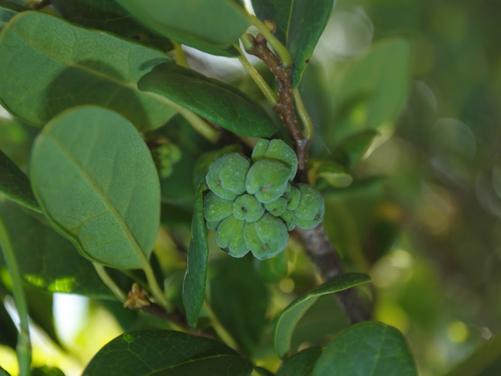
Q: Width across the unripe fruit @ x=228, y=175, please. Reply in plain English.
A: To grasp the unripe fruit @ x=228, y=175, the gripper must open about 16 mm.
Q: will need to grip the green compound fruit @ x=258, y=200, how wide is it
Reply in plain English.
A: The true width of the green compound fruit @ x=258, y=200 is 35 mm.
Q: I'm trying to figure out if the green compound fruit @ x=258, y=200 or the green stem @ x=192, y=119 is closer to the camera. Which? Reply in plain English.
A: In this photo, of the green compound fruit @ x=258, y=200 and the green stem @ x=192, y=119, the one closer to the camera is the green compound fruit.
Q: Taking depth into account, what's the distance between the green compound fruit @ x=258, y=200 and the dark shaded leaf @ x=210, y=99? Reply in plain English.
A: Measured in 3D, the distance from the green compound fruit @ x=258, y=200 to the dark shaded leaf @ x=210, y=99 is 36 mm.
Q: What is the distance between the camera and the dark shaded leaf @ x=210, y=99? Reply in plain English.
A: Measured from the camera, the dark shaded leaf @ x=210, y=99 is 222 mm away.
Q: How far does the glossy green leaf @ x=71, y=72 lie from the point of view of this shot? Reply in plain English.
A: Looking through the camera, the glossy green leaf @ x=71, y=72 is about 239 mm away.
